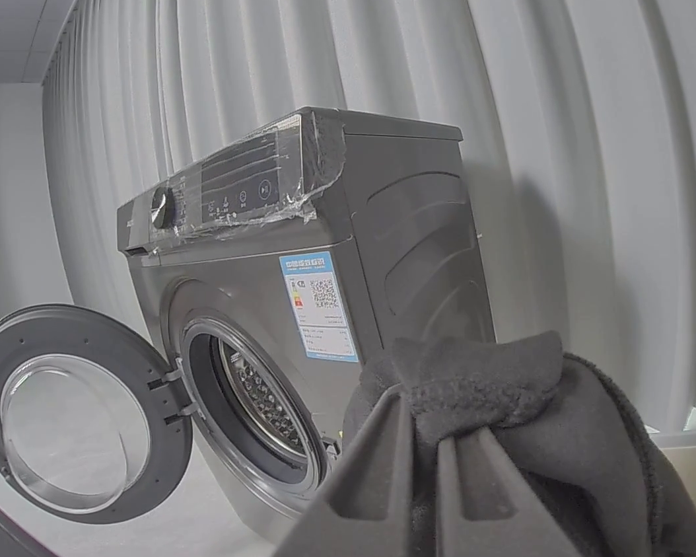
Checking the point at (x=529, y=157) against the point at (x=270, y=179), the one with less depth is the point at (x=270, y=179).
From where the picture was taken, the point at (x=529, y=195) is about 670 mm away.
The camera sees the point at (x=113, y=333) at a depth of 596 mm.
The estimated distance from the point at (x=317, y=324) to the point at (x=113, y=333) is 480 mm.
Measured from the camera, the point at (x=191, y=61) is 1138 mm away.
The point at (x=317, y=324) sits 346 mm from the camera.
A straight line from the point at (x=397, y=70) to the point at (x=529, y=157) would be 401 mm long.
